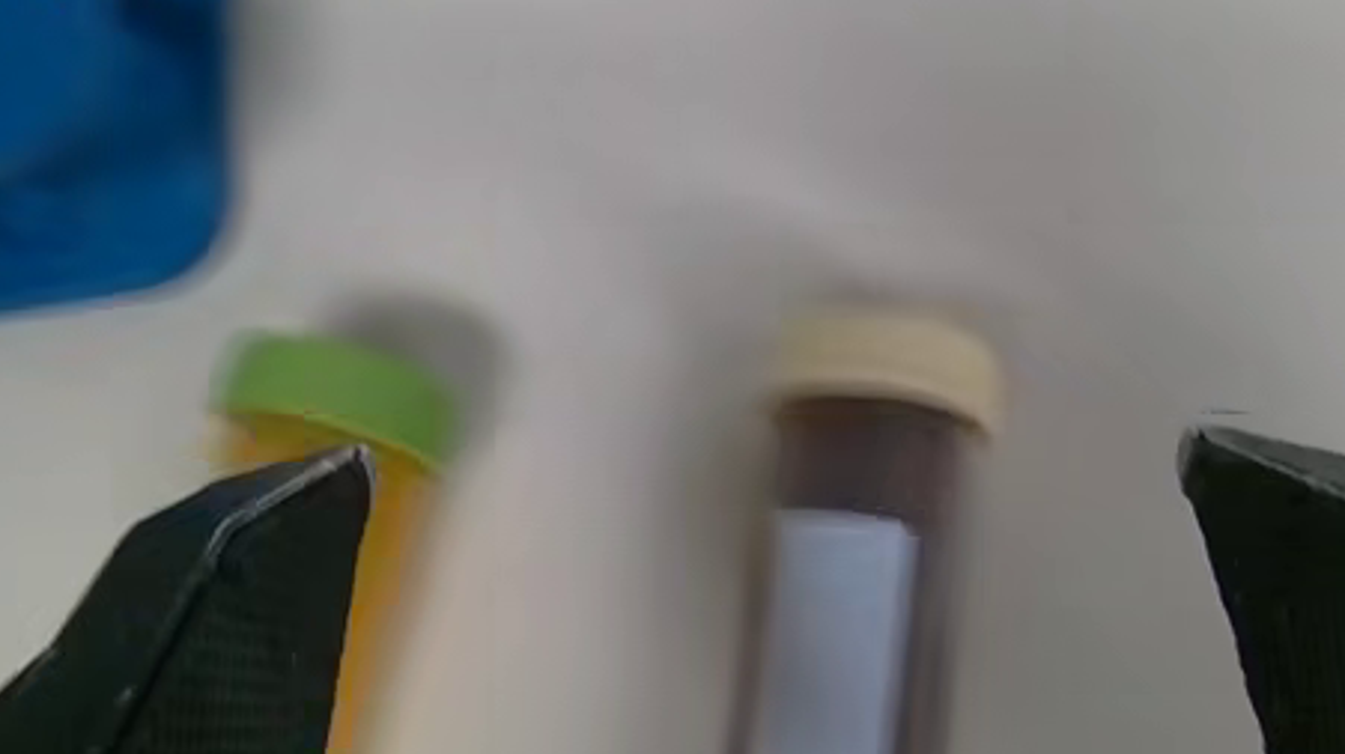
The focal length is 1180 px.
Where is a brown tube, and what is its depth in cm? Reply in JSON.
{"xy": [830, 731], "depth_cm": 14.5}
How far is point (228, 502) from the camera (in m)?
0.077
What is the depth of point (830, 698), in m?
0.147
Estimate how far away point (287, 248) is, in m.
0.200
